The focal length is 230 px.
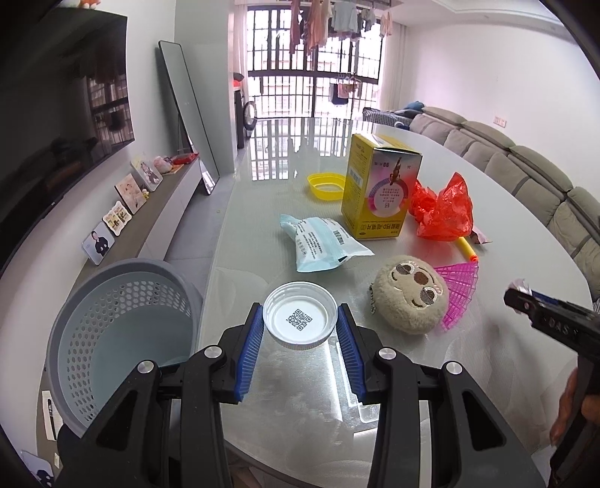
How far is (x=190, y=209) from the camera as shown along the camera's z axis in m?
1.72

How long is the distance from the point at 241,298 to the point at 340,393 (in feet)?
0.41

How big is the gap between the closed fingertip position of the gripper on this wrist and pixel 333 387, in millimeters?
76

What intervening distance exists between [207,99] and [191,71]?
0.35 meters

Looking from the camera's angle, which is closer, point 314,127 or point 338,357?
point 338,357

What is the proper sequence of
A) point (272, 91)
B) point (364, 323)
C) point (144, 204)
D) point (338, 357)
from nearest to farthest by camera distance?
1. point (338, 357)
2. point (364, 323)
3. point (144, 204)
4. point (272, 91)

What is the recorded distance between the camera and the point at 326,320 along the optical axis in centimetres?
11.8

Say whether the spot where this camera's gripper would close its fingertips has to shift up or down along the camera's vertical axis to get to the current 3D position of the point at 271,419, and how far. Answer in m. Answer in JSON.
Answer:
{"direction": "down", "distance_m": 0.085}

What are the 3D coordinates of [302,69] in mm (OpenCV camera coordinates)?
(43, -3022, 2945)

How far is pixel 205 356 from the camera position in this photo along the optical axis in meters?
0.07

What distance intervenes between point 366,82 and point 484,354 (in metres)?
4.38

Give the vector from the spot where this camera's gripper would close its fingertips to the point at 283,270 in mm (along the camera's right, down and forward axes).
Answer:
(-17, -15, 114)

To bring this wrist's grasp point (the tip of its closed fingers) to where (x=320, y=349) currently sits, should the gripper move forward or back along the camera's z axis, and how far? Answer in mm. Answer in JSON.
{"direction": "forward", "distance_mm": 47}

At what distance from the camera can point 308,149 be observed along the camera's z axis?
22.28 inches

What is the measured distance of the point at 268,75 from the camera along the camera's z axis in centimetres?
295.5

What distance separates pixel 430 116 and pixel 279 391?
3.35 meters

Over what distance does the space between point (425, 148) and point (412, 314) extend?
81.4 centimetres

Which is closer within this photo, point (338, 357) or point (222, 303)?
point (338, 357)

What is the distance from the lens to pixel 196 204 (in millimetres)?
1782

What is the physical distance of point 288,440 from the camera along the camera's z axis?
12.0 centimetres

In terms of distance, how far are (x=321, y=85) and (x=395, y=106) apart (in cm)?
133.4

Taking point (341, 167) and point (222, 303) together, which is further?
point (341, 167)

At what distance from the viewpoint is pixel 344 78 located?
273.4 cm

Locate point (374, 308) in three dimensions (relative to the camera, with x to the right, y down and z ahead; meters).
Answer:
(0.072, 0.055, 0.208)

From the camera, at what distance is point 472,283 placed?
0.562 ft

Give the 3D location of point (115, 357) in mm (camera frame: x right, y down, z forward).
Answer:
(-327, 187, 278)

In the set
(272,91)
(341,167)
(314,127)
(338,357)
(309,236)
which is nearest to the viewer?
(338,357)
